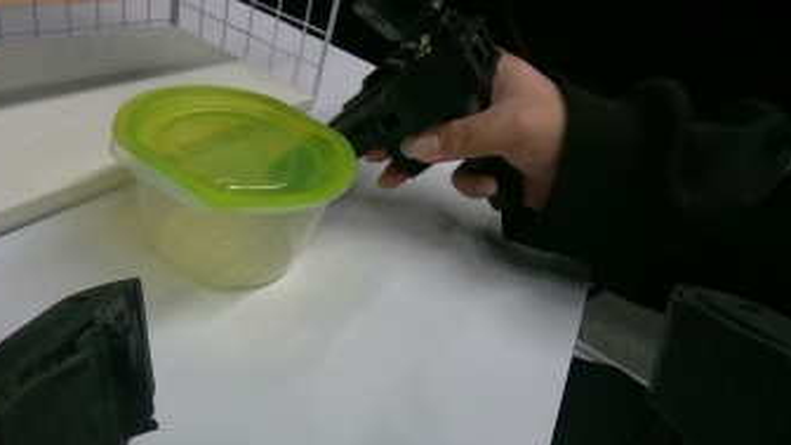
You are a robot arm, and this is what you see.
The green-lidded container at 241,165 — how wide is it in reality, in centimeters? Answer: 10.2 cm
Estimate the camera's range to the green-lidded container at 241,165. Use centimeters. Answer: 24.3 cm
